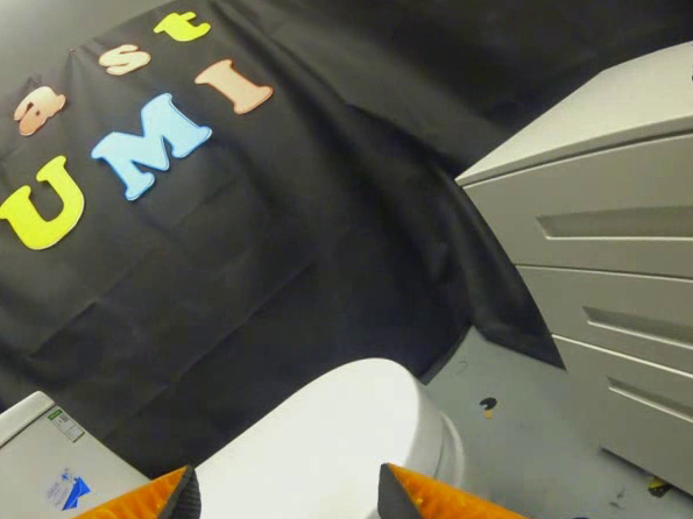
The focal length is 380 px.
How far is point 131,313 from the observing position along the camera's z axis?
0.986 meters

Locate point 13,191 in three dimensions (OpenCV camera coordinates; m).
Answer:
(-1.157, -0.346, 0.962)

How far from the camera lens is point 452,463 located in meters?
0.262

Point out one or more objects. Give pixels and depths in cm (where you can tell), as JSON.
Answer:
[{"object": "toilet lid", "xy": [310, 474]}, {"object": "drawer cabinet", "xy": [681, 265]}, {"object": "tank", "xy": [15, 467], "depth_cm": 27.1}]

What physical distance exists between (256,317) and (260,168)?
21.18 inches

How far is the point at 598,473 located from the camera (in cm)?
46.8

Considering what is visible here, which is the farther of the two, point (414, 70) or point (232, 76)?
point (232, 76)

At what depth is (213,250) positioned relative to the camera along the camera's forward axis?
1084 mm

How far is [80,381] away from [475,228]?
131.0 cm

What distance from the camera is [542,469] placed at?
564 mm

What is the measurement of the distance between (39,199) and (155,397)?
87.7 cm

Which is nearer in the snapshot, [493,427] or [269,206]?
[493,427]

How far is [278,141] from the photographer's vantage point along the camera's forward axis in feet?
3.899

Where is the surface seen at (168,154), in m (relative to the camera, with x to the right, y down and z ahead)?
(-0.558, -0.414, 1.105)

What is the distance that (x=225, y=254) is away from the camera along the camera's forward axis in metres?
1.092

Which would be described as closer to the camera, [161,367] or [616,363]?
[616,363]

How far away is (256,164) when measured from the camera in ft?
3.824

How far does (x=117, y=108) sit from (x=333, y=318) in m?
1.150
